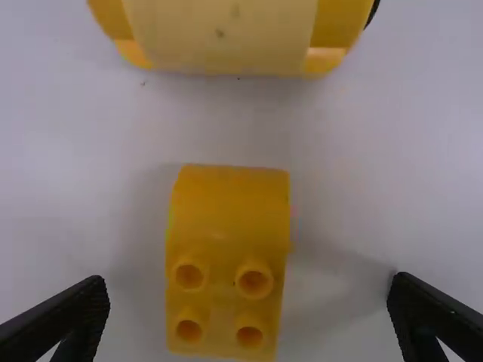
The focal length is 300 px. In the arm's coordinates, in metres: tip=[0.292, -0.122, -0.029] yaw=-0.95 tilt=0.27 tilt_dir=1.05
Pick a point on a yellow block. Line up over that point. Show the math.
Yellow block: pixel (229, 237)
Spot straight below the gripper: (249, 290)
Offset right in the picture ≈ -0.004 m
Offset up in the picture ≈ 0.026 m
Picture right, in the arm's axes = (cos(yaw), sin(yaw)) = (cos(-0.95), sin(-0.95)) = (0.582, -0.813)
Picture up, in the arm's axes = (-sin(yaw), cos(yaw)) = (0.813, 0.582)
Move = offset right × picture right + offset up × picture up = -0.004 × (0.582, -0.813) + 0.026 × (0.813, 0.582) = (0.019, 0.018) m
Target = tip + move = (0.292, -0.122) + (0.019, 0.018) = (0.311, -0.104) m
Distance to move = √(0.019² + 0.018²) = 0.026 m
Lined up to begin with (within 0.02 m)? 0.026 ≥ 0.02, so no
